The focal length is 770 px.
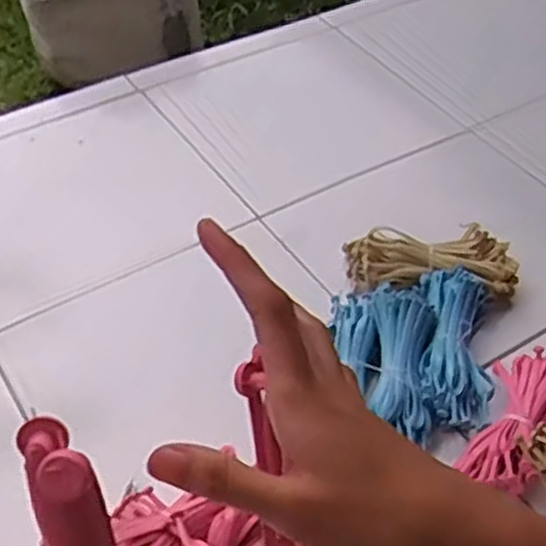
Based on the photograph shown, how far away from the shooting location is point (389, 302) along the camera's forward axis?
87.8 cm

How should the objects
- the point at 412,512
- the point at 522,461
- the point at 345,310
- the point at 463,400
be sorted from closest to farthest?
the point at 412,512
the point at 522,461
the point at 463,400
the point at 345,310

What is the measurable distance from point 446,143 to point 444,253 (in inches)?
11.58

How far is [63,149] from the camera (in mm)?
1288

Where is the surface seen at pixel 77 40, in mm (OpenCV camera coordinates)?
(-370, -443, 1613)

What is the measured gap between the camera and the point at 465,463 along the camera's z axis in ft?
2.575

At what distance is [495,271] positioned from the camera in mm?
934

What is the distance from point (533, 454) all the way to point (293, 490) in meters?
0.553

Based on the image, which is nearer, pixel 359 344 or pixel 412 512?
pixel 412 512

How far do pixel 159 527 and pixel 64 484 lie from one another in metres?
0.538

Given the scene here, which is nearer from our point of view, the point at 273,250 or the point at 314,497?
the point at 314,497

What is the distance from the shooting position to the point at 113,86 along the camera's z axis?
4.468ft

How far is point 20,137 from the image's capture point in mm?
1284

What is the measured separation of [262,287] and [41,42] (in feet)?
4.886

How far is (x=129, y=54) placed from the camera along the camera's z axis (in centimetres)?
164.5

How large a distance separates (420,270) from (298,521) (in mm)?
728

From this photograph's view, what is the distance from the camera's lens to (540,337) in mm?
923

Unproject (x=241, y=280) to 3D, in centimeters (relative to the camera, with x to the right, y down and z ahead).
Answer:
(-1.1, 0.3, 28.7)

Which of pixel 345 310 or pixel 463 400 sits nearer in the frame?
pixel 463 400

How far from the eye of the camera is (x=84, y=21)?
1568 mm

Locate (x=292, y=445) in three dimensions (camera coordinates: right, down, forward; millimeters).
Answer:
(7, 60, 266)

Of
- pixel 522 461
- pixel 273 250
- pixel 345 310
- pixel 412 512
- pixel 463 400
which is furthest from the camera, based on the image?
pixel 273 250

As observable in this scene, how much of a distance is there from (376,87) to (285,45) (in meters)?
0.193
